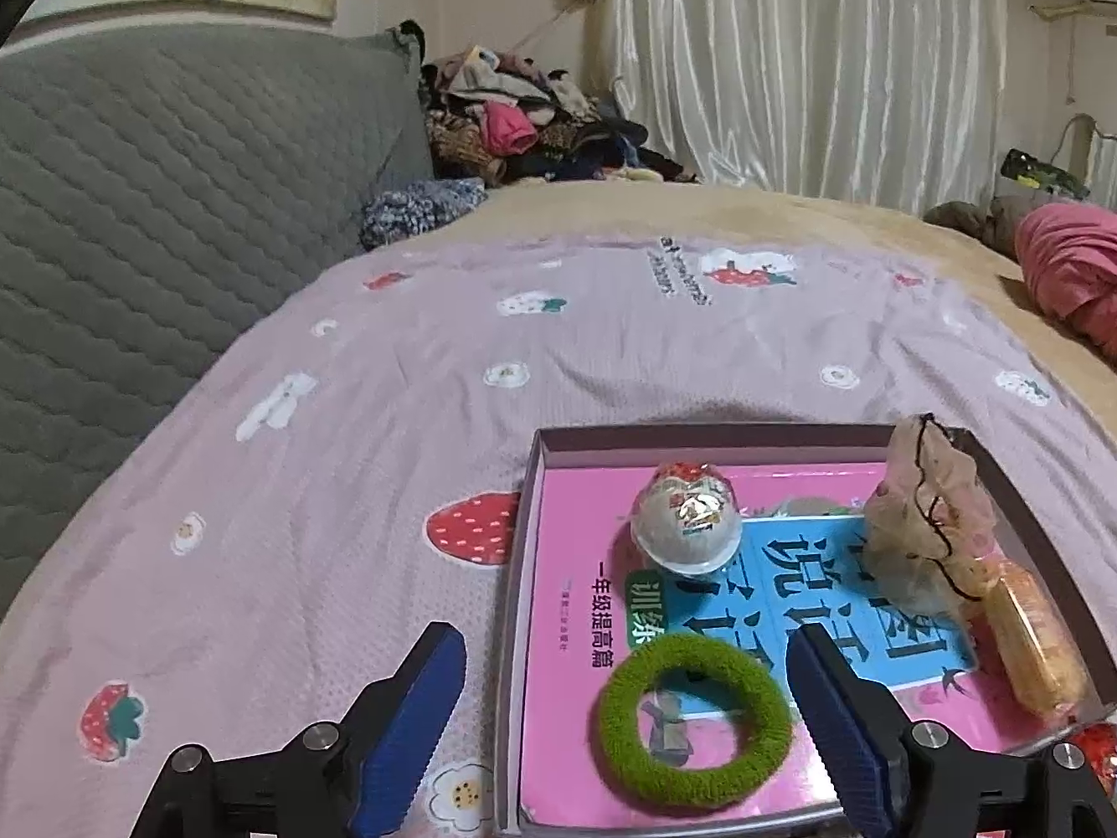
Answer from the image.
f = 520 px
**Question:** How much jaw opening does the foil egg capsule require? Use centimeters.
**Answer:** Just about 5.2cm.

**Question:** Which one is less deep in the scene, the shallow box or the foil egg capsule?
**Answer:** Going with the foil egg capsule.

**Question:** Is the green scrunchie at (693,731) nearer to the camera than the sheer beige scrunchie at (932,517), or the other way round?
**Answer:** Going with the green scrunchie.

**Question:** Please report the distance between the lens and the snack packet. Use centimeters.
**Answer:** It's about 18.4cm away.

